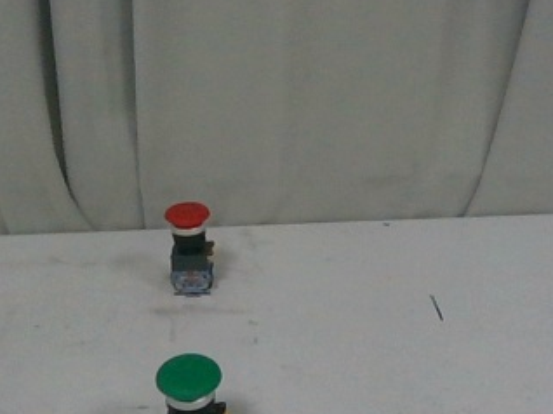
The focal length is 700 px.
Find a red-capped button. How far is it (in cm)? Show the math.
Position in the image: (186, 214)
Edge pixels: (164, 215), (209, 215)
Size in pixels = 209 − 164 = 45 px
Physical size ≈ 3.8 cm
Depth = focal length × physical size ÷ size in pixels = 700 × 3.8 ÷ 45 = 59.1 cm
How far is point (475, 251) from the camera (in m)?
0.667
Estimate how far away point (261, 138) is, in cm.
65.3
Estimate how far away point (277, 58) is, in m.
0.603
